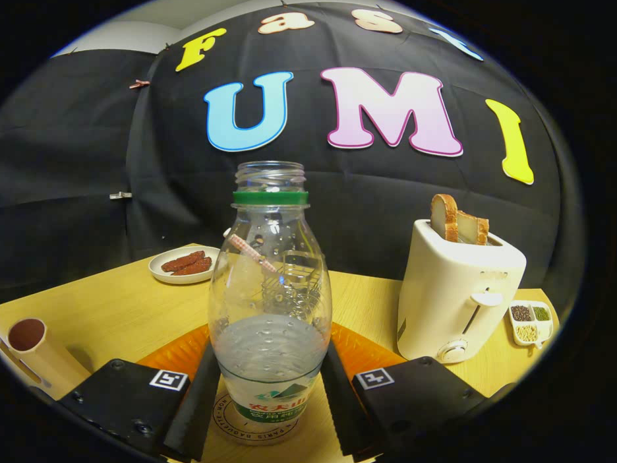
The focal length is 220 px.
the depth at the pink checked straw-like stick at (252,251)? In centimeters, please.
8.3 centimeters.
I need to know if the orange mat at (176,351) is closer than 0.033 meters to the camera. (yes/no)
No.
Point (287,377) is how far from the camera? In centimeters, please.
8.2 centimeters.
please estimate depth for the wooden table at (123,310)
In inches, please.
9.8 inches.
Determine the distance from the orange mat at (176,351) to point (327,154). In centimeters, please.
50.3 centimeters.
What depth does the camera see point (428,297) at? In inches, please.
6.8 inches.
